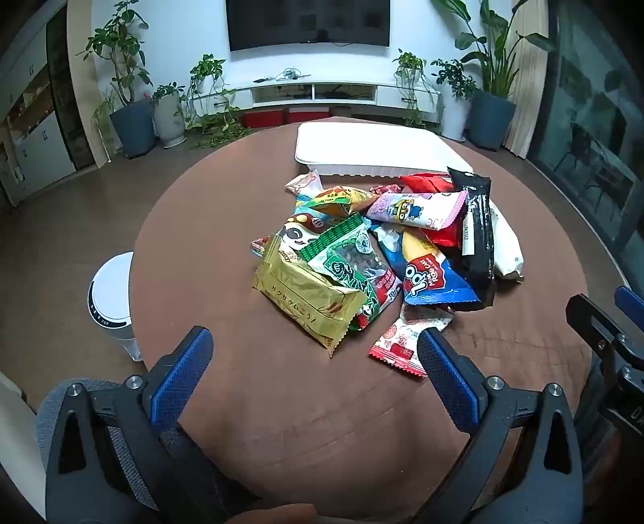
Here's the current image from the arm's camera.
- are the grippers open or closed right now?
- both look open
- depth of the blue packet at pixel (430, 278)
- Roughly 18.6 centimeters from the viewpoint.
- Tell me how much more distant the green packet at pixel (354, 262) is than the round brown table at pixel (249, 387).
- The gap is 3.7 centimeters.
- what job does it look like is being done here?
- probably sorting snack packets into a tray
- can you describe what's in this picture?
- two black grippers with blue pads reach toward a round brown table holding a pile of colorful snack packets and a white tray, in a living room with a tv and potted plants.
